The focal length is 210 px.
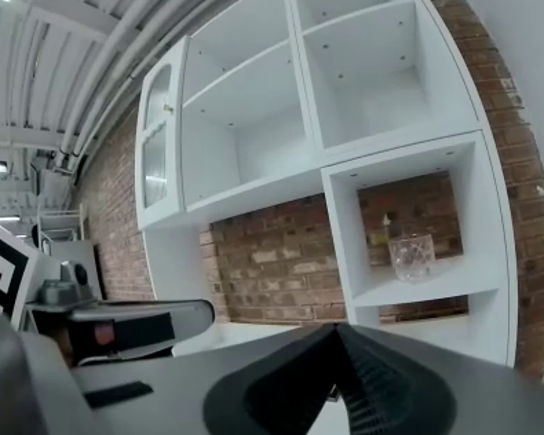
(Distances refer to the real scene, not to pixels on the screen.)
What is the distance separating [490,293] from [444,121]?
1.063 ft

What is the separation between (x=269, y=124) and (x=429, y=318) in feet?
2.805

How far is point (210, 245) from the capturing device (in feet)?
3.385

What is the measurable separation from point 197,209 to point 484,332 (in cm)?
77.5

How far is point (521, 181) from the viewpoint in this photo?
319 millimetres

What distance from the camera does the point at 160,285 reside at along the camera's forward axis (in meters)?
0.766

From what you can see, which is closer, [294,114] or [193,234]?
[294,114]

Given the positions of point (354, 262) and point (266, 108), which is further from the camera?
point (266, 108)

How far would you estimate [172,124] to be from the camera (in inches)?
24.52

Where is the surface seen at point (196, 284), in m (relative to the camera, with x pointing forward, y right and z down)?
(0.884, -0.328, 0.276)

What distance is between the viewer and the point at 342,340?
95mm

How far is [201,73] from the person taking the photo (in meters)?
0.715

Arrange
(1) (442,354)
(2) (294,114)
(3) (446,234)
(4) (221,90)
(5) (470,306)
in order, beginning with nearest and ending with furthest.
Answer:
(1) (442,354) < (5) (470,306) < (3) (446,234) < (4) (221,90) < (2) (294,114)

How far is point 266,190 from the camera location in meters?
0.497

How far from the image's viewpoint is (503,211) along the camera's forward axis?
0.616 feet

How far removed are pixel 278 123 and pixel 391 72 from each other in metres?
0.408

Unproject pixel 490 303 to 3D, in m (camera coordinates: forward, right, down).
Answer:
(0.224, 0.386, 0.164)
